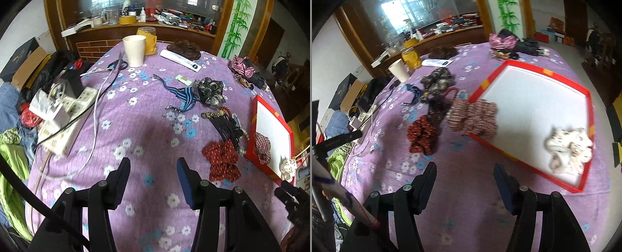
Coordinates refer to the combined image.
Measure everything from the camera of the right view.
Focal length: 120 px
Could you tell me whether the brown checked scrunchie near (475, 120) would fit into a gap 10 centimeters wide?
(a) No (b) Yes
b
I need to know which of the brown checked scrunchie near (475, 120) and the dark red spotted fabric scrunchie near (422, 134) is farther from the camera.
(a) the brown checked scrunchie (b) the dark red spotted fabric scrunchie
b
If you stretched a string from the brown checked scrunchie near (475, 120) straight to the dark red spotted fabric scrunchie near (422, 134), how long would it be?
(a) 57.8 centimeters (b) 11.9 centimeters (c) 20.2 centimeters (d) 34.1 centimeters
b
